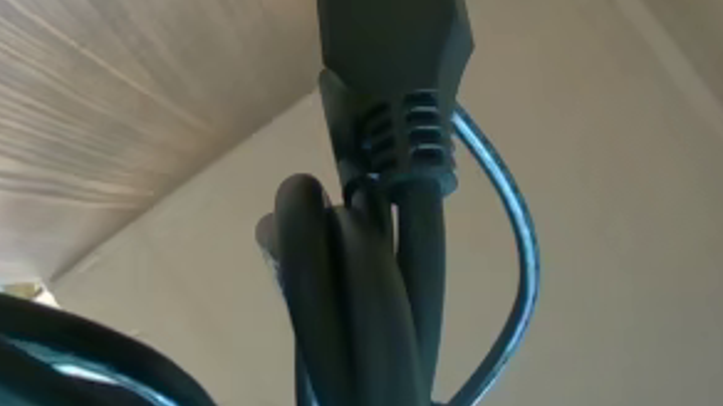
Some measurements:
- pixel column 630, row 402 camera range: 93 cm
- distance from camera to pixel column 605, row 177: 96 cm
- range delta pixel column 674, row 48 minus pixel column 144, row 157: 16 cm
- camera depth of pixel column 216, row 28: 64 cm
